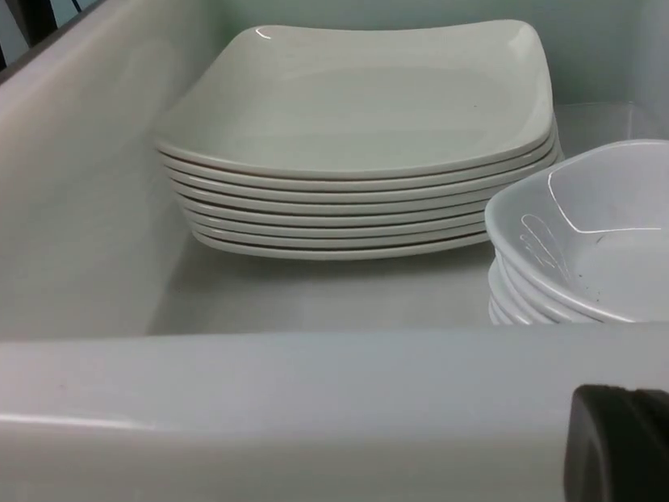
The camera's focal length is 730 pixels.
> Could you figure out which of the surface at x=37, y=322 and the surface at x=480, y=463 is farther away? Tell me briefly.
The surface at x=37, y=322, it's more distant.
> What's the as-the-crow-flies distance from the surface at x=482, y=77 to the surface at x=37, y=322? Tell me briefly.
Best guess: 333 mm.
> The surface at x=482, y=77 is how far from the camera? Tell me briefly.
Close to 499 mm.
> What is the direct line distance between the surface at x=491, y=345 and the surface at x=445, y=273? Tell me briefly.
My estimate is 287 mm.
